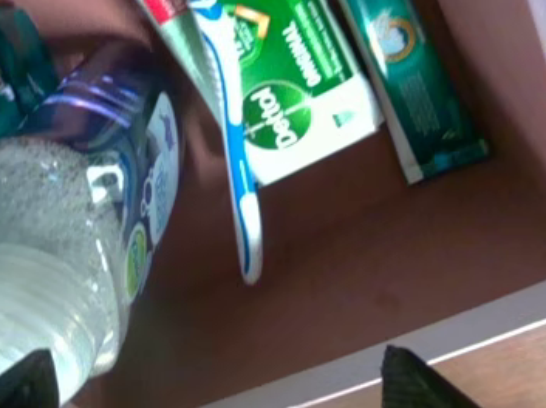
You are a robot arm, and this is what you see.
The arm's lateral step to align the jaws with the green Dettol soap box located at (310, 102) is 1.4 inches to the right.
The TCP, moving up or down in the tool frame to center on the mouthwash bottle located at (65, 189), needs to go 0.9 inches up.
The lateral correction needed for the mouthwash bottle located at (65, 189) is to the left.
In tool coordinates, the vertical delta from the gripper's pointing axis to the green Dettol soap box located at (310, 102) is 1.0 inches up.
Along the gripper's pointing direction, the green Dettol soap box located at (310, 102) lies ahead of the fingertips by 4.2 inches.
